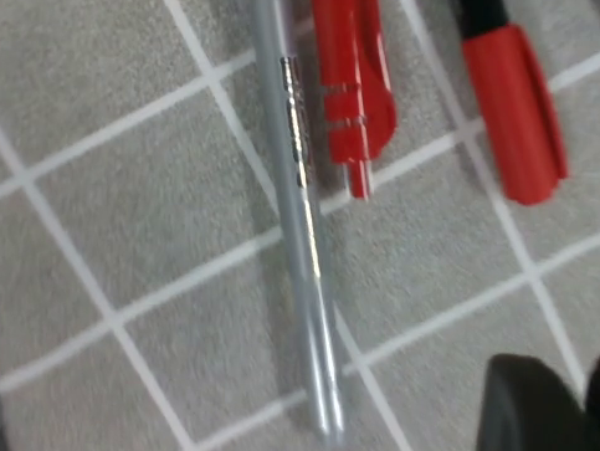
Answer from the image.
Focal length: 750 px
The distance between the camera and pixel x=465, y=82 comes out to 18.0 cm.
The estimated depth of the translucent grey pen at x=300, y=213 from the camera is 17.9 cm.
As the crow flies, the red pen at x=353, y=59 to pixel x=91, y=439 is 11.0 cm.
Looking through the camera, the red pen at x=353, y=59 is about 16.7 cm away.
Pixel x=195, y=421 lies at roughly 18.5 cm from the camera.
